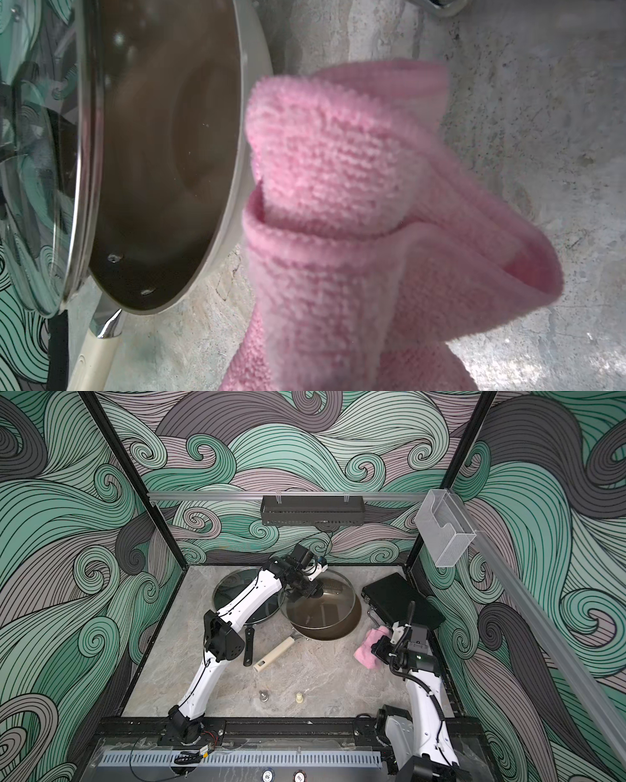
[INFO] depth of the pink cloth near (335, 192) (inches): 2
[INFO] measured depth of pixel (558, 246) (inches): 6
[INFO] distance from camera to pixel (460, 143) (inches): 7
[INFO] line length pixel (460, 143) to the pink cloth near (335, 192) (inches): 6
[INFO] estimated depth of pixel (285, 43) (inches): 10
